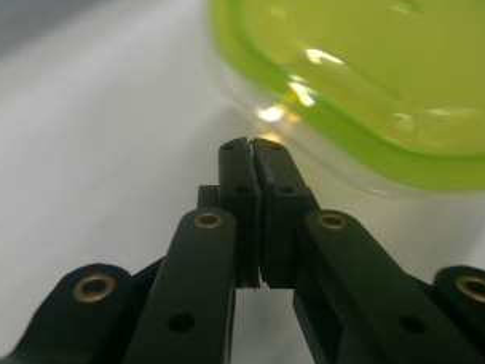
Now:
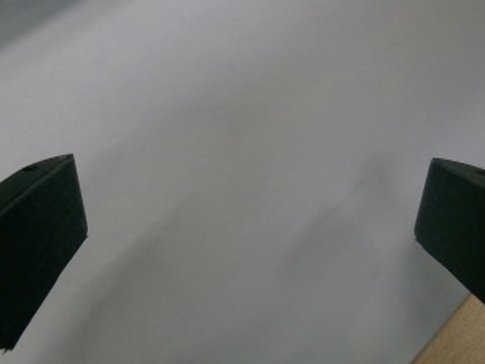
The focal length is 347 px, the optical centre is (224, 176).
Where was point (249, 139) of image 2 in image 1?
hidden
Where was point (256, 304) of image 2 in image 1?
out of view
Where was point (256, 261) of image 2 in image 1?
out of view
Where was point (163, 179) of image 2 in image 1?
hidden
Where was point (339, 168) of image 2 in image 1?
hidden
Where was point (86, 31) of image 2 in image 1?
[20, 98]
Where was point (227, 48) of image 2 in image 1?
[185, 134]
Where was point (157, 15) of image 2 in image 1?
[105, 84]
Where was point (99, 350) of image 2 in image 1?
out of view
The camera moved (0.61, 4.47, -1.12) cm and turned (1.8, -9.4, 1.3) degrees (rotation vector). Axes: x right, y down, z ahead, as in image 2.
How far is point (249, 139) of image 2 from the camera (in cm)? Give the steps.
In image 1: hidden, so can't triangulate
Depth by eye ≈ 13.3 cm
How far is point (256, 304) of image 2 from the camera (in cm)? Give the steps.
In image 1: out of view, so can't triangulate
Depth by eye ≈ 10.6 cm
